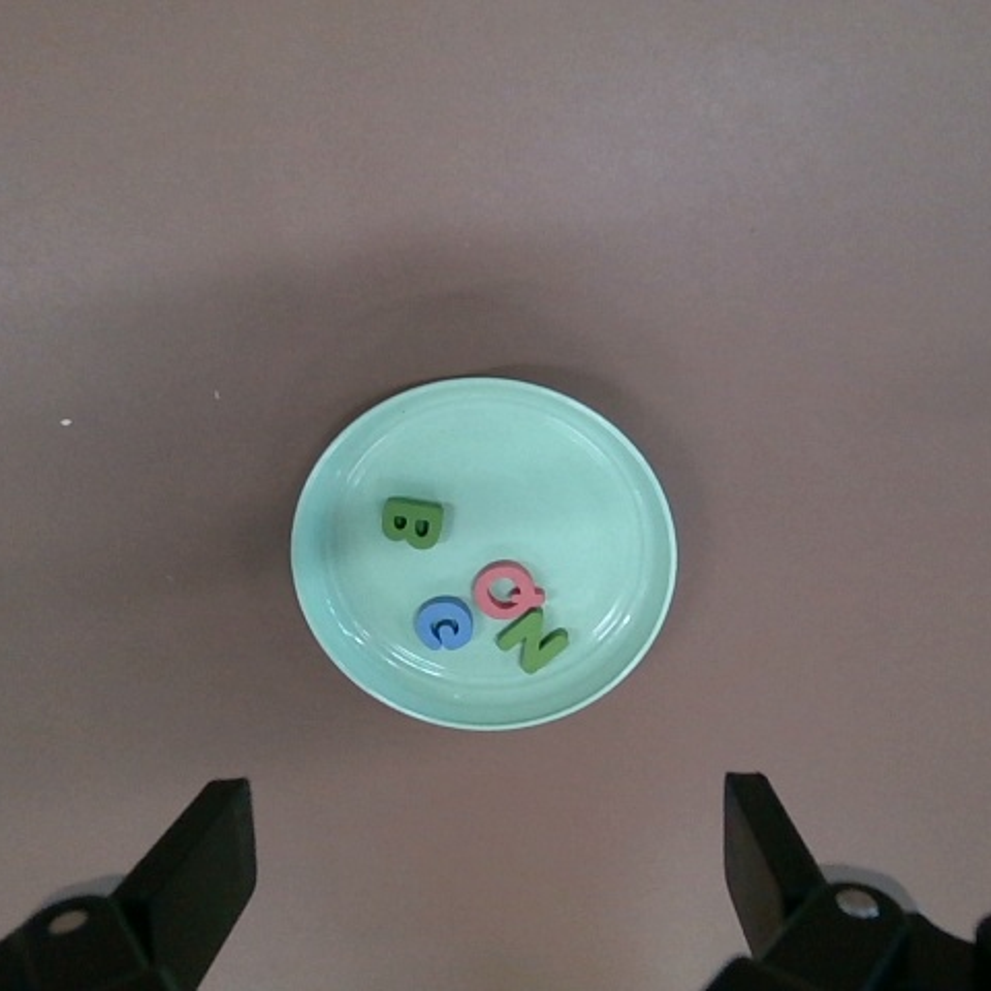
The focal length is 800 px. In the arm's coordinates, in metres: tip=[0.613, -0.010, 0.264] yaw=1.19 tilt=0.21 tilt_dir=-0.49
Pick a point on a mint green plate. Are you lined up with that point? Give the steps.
Mint green plate: at (539, 484)
Going straight down, the gripper lands at: (527, 450)
Offset right in the picture ~ 0.006 m
Offset up in the picture ~ -0.018 m
Picture right, in the arm's axes = (cos(yaw), sin(yaw)) = (cos(1.19), sin(1.19)) = (0.372, 0.928)
Picture up, in the arm's axes = (-sin(yaw), cos(yaw)) = (-0.928, 0.372)
Move = offset right * picture right + offset up * picture up = 0.006 * (0.372, 0.928) + (-0.018) * (-0.928, 0.372) = (0.019, -0.001) m
Target = tip + move = (0.613, -0.010) + (0.019, -0.001) = (0.632, -0.011) m
Length of the move = sqrt(0.019**2 + (-0.001)**2) = 0.019 m
Lined up (within 0.02 m)? 0.019 < 0.02, so yes
